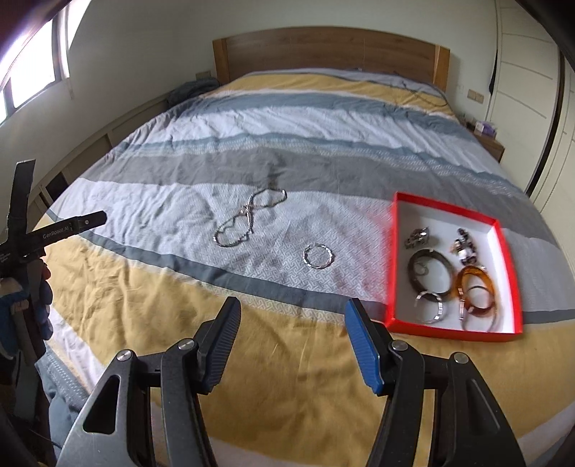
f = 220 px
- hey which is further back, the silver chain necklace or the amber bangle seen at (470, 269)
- the silver chain necklace
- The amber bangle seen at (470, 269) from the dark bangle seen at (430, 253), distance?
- 73mm
